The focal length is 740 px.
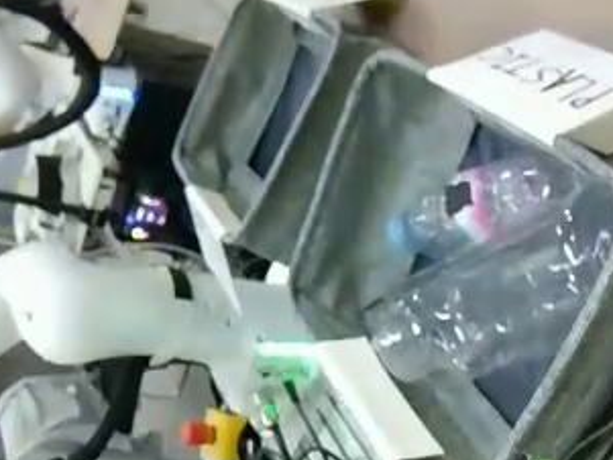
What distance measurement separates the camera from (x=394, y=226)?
0.59 meters

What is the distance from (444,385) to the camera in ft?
1.72

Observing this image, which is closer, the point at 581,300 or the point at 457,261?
the point at 581,300

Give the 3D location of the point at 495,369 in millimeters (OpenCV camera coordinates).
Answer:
(133, 95, 503)

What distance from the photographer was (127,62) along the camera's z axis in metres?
1.90

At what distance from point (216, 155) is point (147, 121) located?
1067mm

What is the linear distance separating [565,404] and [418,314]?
139 millimetres

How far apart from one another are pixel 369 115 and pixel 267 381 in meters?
0.49

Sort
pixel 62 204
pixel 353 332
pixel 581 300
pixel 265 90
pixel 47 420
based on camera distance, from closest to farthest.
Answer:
1. pixel 581 300
2. pixel 353 332
3. pixel 265 90
4. pixel 62 204
5. pixel 47 420

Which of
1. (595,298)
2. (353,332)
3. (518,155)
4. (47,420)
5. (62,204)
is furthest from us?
(47,420)

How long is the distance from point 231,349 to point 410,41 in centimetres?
45.4

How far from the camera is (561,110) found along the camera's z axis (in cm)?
39.4

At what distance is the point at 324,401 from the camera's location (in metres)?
0.90

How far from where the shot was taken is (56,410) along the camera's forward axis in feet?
7.78

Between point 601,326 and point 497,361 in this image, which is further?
point 497,361

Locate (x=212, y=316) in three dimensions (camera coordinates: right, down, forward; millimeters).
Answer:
(-115, 106, 909)

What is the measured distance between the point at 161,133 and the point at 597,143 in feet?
5.44

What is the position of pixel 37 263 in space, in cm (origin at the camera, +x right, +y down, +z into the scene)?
(-30.0, 3.3, 79.7)

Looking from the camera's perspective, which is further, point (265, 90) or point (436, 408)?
point (265, 90)

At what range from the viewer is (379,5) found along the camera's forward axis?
73.6 centimetres

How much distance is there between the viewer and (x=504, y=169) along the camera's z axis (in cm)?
47.1

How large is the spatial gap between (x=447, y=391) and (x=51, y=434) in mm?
2151

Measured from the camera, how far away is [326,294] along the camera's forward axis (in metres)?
0.62
